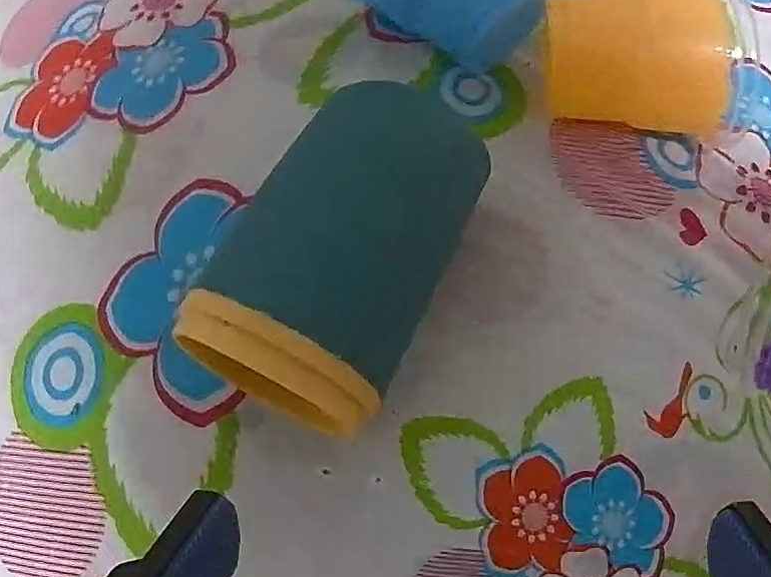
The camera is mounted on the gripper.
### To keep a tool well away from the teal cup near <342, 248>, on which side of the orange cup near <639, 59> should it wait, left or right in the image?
right

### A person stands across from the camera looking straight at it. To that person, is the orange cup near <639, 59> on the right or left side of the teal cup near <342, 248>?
left

